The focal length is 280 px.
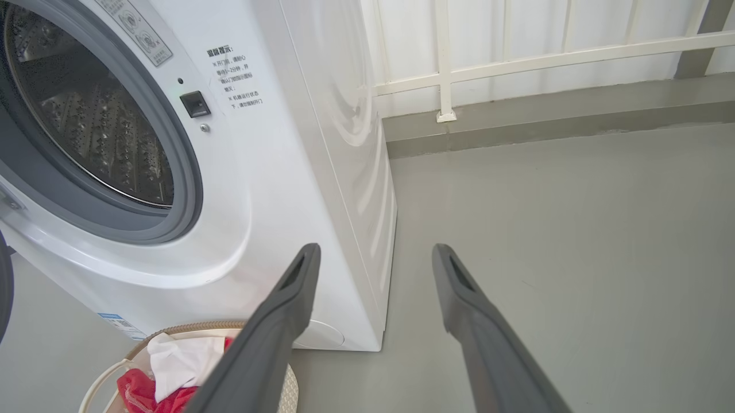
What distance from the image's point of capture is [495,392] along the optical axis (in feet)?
0.201

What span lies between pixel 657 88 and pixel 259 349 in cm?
157.2

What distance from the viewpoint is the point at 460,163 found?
102.0 centimetres

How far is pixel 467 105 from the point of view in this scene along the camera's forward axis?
1.239m

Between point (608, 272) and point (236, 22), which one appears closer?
point (236, 22)

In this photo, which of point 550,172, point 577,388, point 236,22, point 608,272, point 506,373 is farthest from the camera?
point 550,172

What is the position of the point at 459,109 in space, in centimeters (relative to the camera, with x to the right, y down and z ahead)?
(40.3, -52.0, 121.8)

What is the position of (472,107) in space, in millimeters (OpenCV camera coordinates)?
(455, -526, 1209)

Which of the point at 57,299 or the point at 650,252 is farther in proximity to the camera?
the point at 57,299

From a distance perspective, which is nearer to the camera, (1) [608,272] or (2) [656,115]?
(1) [608,272]

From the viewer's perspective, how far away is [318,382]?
521 millimetres

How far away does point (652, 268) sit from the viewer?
1.791 ft

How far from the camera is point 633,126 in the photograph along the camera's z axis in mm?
934

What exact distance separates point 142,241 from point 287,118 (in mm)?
346

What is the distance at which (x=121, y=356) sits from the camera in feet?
2.189

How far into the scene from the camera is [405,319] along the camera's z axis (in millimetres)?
586

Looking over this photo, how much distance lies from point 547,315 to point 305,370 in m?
0.475

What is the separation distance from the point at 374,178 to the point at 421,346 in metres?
0.337

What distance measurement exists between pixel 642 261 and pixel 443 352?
0.463 metres

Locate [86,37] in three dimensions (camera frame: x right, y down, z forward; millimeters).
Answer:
(-251, -172, 236)

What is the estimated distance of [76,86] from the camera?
0.536 m

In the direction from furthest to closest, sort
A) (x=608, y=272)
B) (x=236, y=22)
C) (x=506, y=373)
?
(x=608, y=272)
(x=236, y=22)
(x=506, y=373)

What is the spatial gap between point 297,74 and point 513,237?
2.071 feet
